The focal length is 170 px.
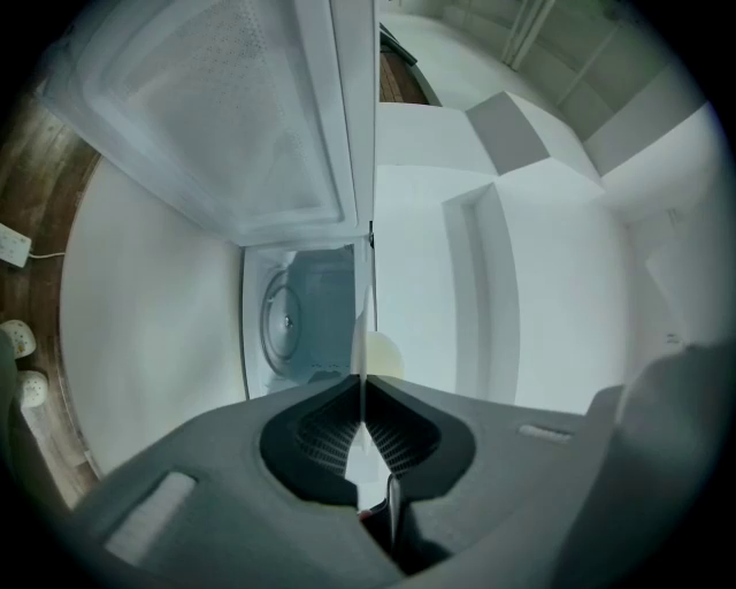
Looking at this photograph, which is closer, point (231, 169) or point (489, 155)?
point (231, 169)

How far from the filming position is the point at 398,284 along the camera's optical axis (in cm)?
62.8

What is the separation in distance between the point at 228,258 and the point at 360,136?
0.288 metres

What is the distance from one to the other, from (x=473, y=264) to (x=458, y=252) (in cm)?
7.9

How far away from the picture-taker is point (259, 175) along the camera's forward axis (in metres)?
0.146

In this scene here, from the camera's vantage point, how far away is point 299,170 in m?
0.147

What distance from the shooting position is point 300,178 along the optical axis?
158mm

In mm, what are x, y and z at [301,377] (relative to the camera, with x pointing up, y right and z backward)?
(-214, -160, -392)

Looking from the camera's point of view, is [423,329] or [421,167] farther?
[423,329]

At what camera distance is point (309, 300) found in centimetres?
53.4

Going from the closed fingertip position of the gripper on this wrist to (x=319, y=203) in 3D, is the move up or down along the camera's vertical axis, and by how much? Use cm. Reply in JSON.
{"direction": "up", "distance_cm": 16.4}

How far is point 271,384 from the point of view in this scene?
0.977 feet

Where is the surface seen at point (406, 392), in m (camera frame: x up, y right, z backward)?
(-0.053, 0.021, -0.082)

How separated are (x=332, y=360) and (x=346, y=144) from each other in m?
0.524

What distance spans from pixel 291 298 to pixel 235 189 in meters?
0.305

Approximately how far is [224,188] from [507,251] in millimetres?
734

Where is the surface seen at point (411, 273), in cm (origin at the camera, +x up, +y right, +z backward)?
(7.1, 16.8, -63.2)

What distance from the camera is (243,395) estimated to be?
265 mm

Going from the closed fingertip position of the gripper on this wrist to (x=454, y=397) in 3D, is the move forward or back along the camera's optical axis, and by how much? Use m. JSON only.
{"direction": "back", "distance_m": 0.042}

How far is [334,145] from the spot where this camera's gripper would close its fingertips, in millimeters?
177

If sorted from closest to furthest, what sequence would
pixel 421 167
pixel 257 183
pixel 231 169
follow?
pixel 231 169 < pixel 257 183 < pixel 421 167

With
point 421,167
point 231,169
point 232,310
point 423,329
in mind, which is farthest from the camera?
point 423,329

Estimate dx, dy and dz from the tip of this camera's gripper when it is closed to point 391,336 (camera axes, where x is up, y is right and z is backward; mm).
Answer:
(-107, 84, -500)

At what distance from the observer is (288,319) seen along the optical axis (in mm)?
396

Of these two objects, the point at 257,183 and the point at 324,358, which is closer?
the point at 257,183

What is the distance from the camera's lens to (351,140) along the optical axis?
112mm

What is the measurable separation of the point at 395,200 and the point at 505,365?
0.754 meters
